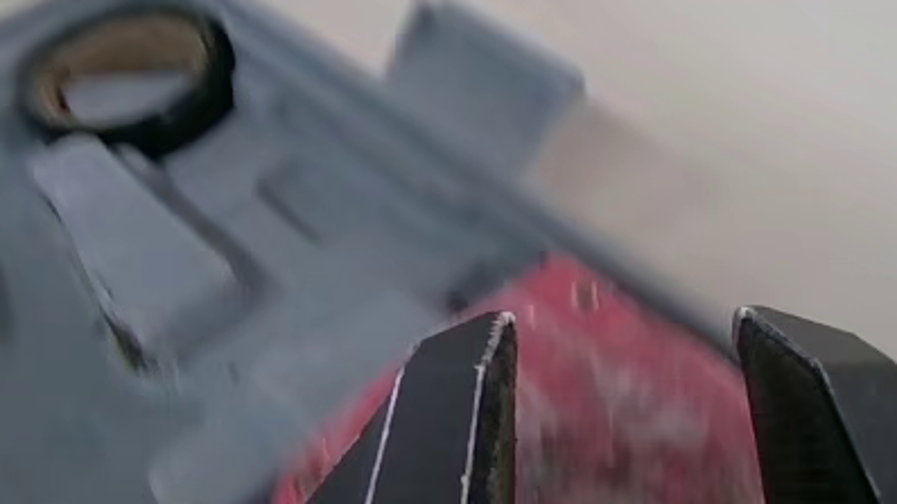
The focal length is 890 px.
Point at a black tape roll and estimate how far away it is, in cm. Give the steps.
Location: (145, 37)
Endpoints: (21, 80), (231, 80)
Size in the image = 231 - 21 = 210 px
Real size: about 4.6 cm
Depth = focal length * real size / size in the image = 890 * 4.6 / 210 = 19.5 cm
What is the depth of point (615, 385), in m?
0.117
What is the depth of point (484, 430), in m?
0.070
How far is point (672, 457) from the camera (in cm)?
11.0
